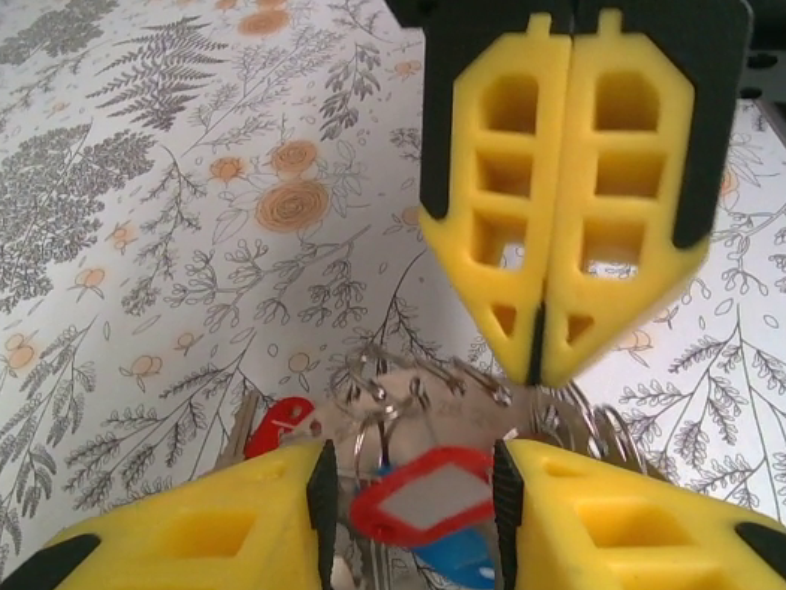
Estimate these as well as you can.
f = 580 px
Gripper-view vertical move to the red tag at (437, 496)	down
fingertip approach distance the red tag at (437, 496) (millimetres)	28
